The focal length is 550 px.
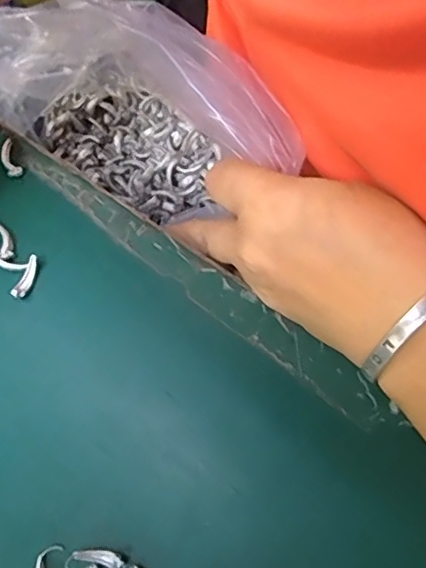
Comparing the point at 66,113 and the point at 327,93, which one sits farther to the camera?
the point at 66,113

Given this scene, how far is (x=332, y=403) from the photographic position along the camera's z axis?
0.767ft

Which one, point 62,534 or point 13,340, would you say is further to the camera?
point 13,340

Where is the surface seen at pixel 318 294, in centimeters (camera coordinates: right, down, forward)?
(4.1, 0.4, 20.9)

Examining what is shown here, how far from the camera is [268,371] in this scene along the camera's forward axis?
240 millimetres

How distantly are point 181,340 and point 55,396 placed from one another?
6.0cm

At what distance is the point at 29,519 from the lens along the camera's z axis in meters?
0.226

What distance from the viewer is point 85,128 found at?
38.7cm

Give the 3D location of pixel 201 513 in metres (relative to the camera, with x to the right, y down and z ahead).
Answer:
(-0.005, 0.095, 0.225)

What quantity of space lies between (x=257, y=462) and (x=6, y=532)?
0.348 ft

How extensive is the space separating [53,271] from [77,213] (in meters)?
0.030

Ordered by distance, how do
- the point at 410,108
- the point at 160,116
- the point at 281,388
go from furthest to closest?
the point at 160,116 → the point at 281,388 → the point at 410,108

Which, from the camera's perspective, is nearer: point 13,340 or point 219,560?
point 219,560

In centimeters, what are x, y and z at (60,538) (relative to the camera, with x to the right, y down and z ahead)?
(-6.2, 10.4, 22.4)

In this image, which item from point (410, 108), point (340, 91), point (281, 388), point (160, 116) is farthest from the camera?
point (160, 116)

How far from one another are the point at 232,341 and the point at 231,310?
0.014m

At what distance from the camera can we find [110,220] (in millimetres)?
263

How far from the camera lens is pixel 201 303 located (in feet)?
0.820

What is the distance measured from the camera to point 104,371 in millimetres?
246

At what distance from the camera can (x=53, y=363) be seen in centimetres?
24.7

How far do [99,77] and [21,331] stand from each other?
0.211m

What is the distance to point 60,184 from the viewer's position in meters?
0.270

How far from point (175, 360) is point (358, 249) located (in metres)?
0.097
